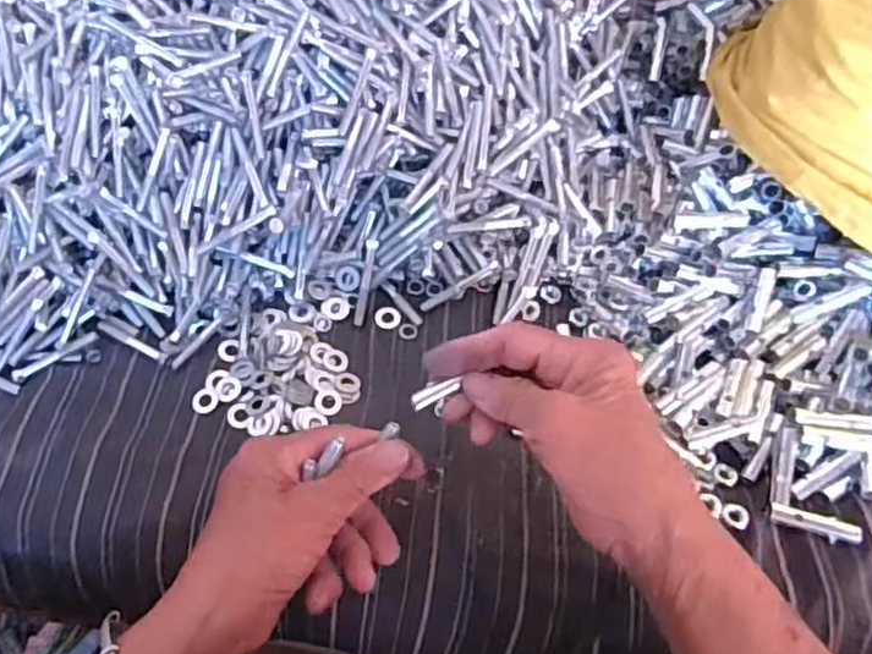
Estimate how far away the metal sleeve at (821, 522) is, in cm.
39.0
